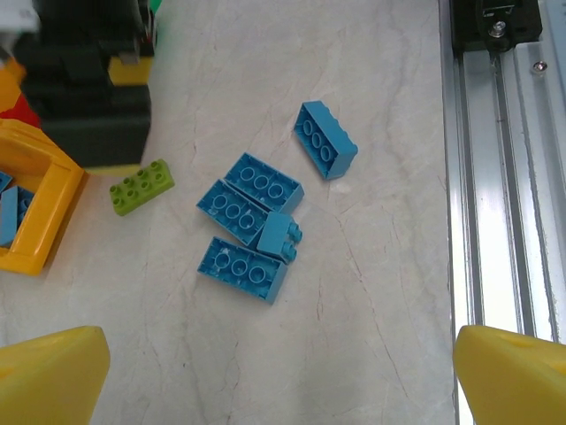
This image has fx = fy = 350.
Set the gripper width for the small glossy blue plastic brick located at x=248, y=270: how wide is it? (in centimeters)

My estimate is 3.1 cm.

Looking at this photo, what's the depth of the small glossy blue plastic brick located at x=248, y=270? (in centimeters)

Somewhere near 27.0 cm.

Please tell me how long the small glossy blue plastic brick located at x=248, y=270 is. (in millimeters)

Somewhere around 66 mm.

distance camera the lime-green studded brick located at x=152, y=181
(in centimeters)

It's roughly 34.1 cm from the lens.

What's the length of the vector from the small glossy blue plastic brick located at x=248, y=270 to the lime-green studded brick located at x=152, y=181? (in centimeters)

The distance is about 14.5 cm.

